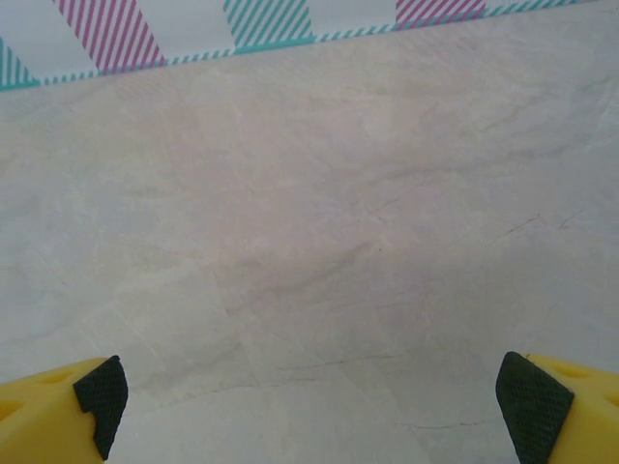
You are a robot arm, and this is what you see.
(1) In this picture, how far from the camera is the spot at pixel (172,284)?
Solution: About 0.243 metres
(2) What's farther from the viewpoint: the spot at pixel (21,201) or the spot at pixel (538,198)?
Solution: The spot at pixel (21,201)
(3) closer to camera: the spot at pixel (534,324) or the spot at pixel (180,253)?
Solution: The spot at pixel (534,324)
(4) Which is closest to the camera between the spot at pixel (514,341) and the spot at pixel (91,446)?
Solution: The spot at pixel (91,446)
